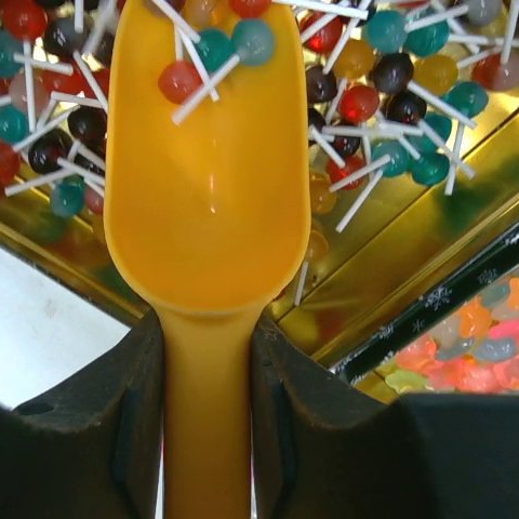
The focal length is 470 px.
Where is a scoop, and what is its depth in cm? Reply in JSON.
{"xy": [207, 211], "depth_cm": 13.9}
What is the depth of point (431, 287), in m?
0.177
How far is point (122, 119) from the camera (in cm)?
13.5
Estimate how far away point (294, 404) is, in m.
0.071
